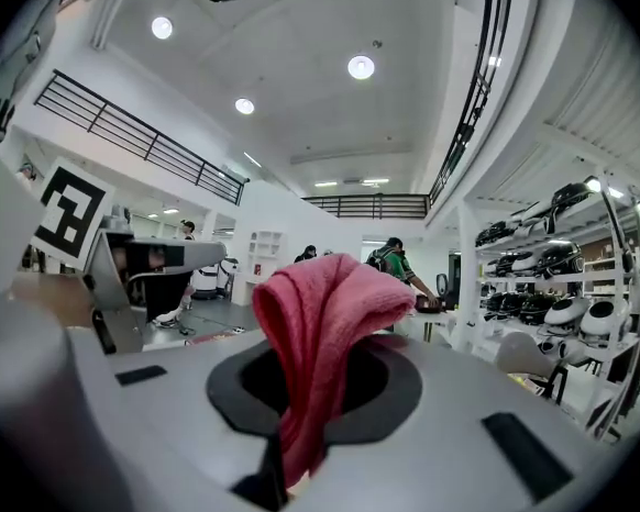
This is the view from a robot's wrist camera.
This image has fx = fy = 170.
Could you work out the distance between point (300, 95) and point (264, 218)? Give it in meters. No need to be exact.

Around 3.38 m

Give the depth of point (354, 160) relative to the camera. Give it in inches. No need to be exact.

Around 208 in

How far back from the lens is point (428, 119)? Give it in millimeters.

Around 2901 mm

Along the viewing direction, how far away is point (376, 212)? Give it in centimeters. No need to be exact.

Around 477 cm

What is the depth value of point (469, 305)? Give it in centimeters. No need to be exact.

Around 181 cm

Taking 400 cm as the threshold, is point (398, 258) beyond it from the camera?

Nope

